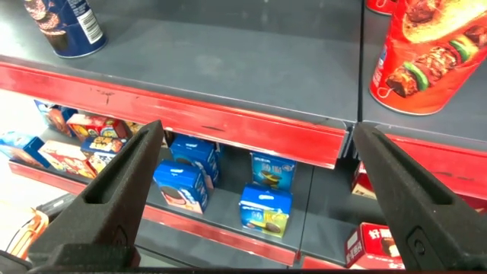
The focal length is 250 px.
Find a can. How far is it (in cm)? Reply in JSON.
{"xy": [65, 18], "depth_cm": 29.1}
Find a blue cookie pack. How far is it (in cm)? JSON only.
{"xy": [266, 202], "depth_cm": 49.9}
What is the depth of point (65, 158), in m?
0.702
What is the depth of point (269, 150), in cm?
26.7
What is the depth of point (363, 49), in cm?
30.0
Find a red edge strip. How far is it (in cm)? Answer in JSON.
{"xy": [233, 240], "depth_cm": 60.8}
